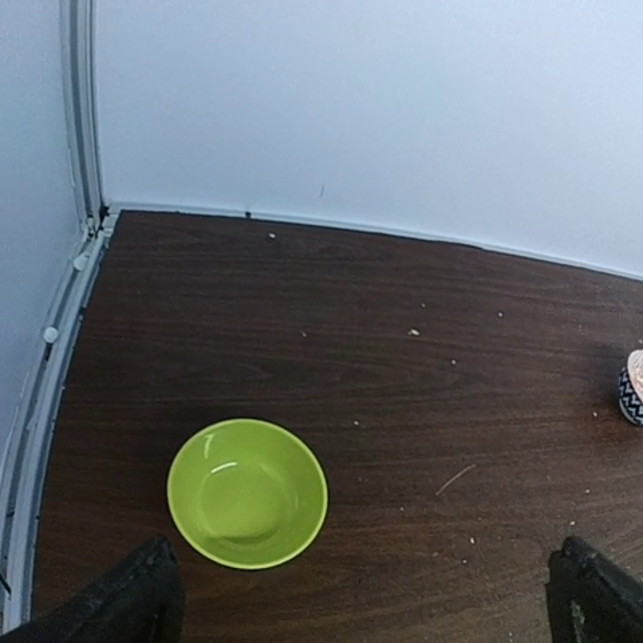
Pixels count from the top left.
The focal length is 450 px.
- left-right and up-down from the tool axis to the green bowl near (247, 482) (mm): left 93, down 158
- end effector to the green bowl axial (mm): 194
